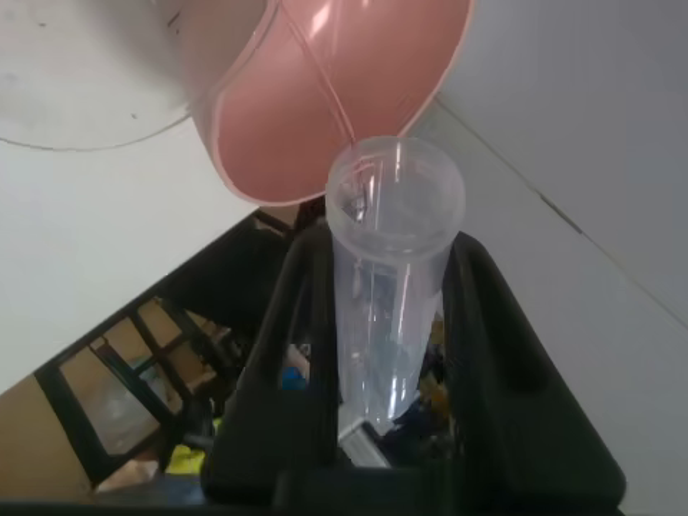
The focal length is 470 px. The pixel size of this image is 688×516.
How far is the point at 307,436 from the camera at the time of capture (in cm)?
7.3

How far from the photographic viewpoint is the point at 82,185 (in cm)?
25.1

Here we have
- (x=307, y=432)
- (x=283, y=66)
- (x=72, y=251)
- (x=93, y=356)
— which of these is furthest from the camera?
(x=93, y=356)

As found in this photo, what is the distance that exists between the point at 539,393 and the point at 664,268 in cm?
31.7

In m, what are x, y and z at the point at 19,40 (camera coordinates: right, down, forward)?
(-0.124, -0.083, 0.178)

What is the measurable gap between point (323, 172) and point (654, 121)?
7.48 inches

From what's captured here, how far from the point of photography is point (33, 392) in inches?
33.96

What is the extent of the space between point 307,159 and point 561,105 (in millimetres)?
178

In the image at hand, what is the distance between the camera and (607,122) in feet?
0.946

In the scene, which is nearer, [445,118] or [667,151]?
[667,151]

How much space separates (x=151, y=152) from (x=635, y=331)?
15.60 inches

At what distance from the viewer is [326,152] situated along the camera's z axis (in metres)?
0.277

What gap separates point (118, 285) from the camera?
34.1 cm

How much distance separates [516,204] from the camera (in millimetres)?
415

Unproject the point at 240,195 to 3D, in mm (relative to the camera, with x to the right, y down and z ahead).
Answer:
(-48, -29, 218)

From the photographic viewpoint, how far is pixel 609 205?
33.4 cm

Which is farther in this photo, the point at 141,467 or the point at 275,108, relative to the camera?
the point at 141,467

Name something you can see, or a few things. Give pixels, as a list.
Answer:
- tube (386, 273)
